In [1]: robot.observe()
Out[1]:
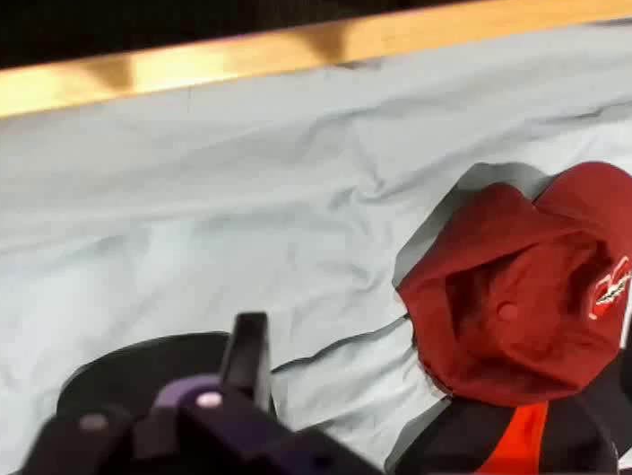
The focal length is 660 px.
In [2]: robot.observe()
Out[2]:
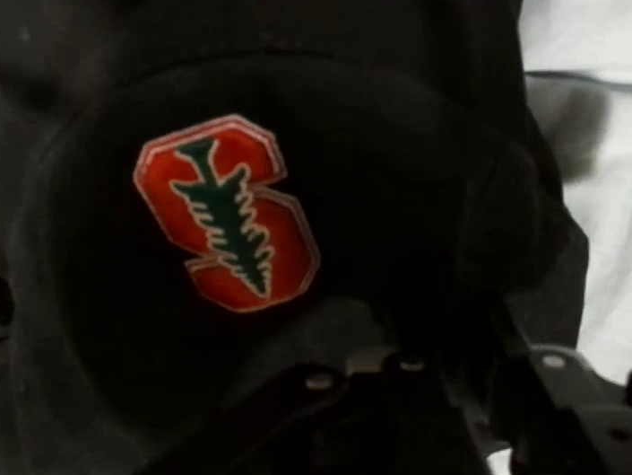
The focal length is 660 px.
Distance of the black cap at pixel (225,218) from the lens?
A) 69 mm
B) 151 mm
B)
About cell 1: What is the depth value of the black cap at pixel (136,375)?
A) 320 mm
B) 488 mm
B)
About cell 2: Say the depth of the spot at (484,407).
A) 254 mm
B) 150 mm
B)
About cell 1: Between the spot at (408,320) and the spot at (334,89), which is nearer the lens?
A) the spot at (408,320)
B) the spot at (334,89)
B)
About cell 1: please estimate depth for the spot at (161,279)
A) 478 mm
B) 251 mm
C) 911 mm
A)
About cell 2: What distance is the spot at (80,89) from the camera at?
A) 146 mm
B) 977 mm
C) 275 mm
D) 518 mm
A)
